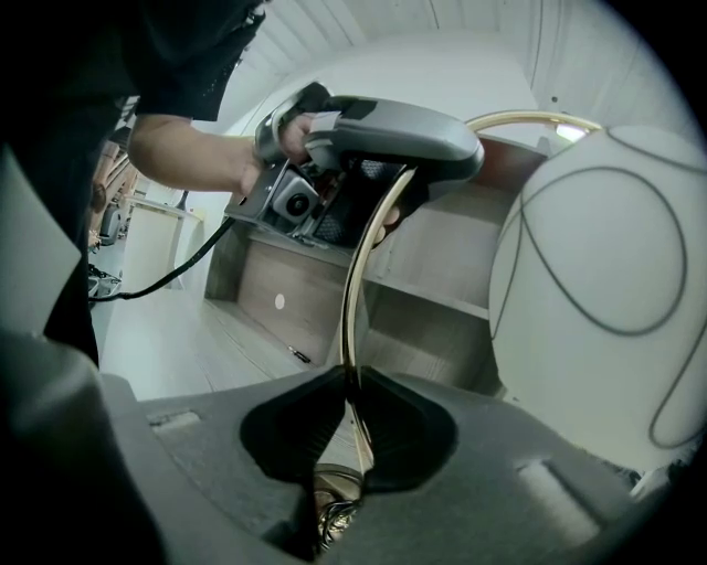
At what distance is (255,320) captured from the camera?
1.774 feet

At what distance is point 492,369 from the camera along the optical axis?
0.796 ft

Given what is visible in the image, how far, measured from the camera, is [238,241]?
585 mm

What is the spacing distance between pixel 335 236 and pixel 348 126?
0.09 meters

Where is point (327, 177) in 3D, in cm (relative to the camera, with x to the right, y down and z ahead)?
(-2.6, -9.7, 13.8)

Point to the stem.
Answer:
[355, 285]

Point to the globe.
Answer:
(602, 277)

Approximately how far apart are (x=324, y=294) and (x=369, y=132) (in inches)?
14.61

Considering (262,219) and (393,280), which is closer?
(262,219)

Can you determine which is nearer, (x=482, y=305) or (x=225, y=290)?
(x=482, y=305)

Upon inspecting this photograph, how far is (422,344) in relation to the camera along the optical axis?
0.31 metres

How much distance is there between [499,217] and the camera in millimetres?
266

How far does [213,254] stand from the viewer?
0.53 meters

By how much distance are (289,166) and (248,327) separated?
0.53 metres

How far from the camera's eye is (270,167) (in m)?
0.12

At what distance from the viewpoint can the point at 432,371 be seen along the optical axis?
11.60 inches

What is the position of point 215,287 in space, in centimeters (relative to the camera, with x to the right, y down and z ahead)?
(-55.7, 2.1, 55.6)

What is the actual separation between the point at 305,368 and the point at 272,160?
43.5cm
